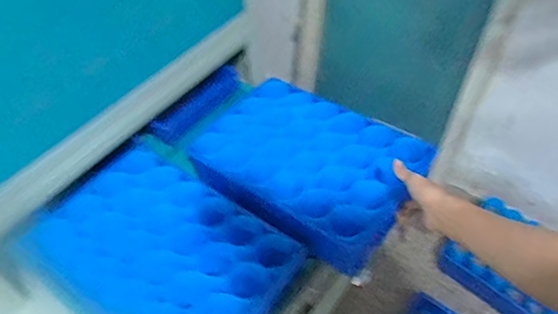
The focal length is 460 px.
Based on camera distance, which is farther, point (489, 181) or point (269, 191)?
point (489, 181)

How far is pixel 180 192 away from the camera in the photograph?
31.45 inches

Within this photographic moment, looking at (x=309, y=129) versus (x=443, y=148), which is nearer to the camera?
(x=309, y=129)

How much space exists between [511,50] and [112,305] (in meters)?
1.05

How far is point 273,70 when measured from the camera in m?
1.55

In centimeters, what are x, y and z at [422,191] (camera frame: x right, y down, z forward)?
(19.6, 4.6, 62.6)

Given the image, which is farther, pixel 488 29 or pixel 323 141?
pixel 488 29

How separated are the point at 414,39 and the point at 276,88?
0.48 m

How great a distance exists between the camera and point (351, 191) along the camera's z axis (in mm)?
789

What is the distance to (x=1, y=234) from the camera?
73.6 centimetres

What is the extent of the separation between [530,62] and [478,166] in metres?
0.40

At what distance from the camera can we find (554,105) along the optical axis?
117.9 centimetres

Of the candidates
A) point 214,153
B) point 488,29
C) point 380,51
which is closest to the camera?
point 214,153

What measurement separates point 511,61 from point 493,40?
7.9cm

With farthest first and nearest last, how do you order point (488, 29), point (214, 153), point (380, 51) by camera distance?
1. point (380, 51)
2. point (488, 29)
3. point (214, 153)

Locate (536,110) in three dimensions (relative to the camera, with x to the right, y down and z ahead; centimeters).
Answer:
(68.6, -12.3, 122.3)

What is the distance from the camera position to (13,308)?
0.92m

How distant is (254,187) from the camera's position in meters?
0.80

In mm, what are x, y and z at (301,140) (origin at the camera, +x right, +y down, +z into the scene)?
(43, -31, 859)

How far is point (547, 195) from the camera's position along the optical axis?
1.38m

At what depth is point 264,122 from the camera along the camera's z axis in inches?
35.30

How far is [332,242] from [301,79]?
0.86 m

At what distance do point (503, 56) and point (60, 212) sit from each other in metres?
1.07
